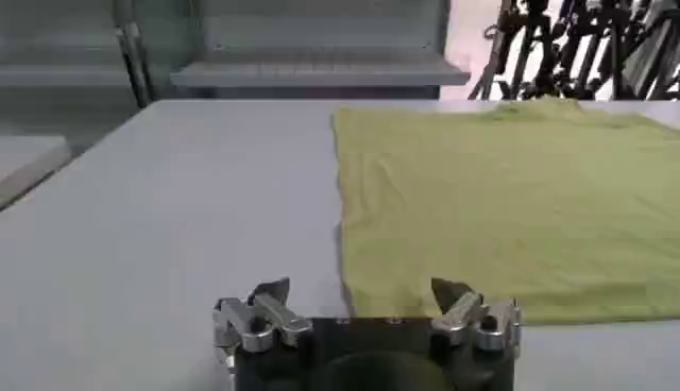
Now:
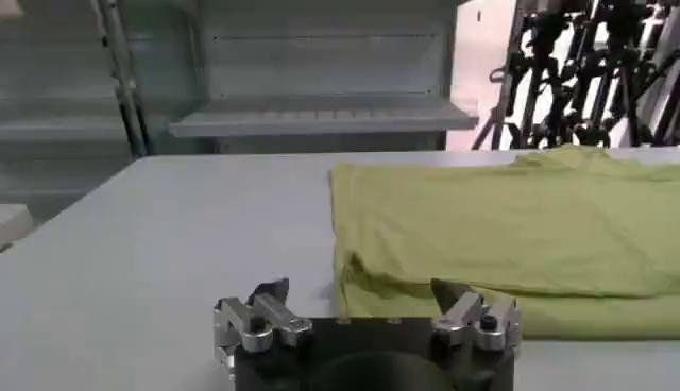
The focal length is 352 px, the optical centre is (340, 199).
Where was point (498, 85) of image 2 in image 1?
[491, 42]
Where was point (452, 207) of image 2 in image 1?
[439, 144]
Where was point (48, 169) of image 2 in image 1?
[46, 118]
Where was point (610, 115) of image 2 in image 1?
[597, 75]
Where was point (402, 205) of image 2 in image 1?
[397, 141]
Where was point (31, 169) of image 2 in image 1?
[29, 118]
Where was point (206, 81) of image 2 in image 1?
[203, 31]
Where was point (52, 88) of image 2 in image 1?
[45, 34]
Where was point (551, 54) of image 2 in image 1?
[544, 11]
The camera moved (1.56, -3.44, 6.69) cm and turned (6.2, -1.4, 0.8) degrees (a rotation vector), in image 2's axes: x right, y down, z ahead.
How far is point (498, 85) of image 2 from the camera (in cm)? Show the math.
In image 1: (491, 42)
Lens distortion: small
With the camera's turn undone = (491, 42) rotated by (-6.2, 1.4, -0.8) degrees = (493, 82)
Shift in x = 493 - 498 = -5 px, too small to triangulate
Depth by eye ≈ 135.4 cm
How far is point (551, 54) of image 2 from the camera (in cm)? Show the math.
In image 1: (544, 11)
Lens distortion: small
With the camera's turn undone = (544, 11) rotated by (-6.2, 1.4, -0.8) degrees = (543, 53)
Shift in x = 543 - 551 = -8 px, too small to triangulate
Depth by eye ≈ 114.4 cm
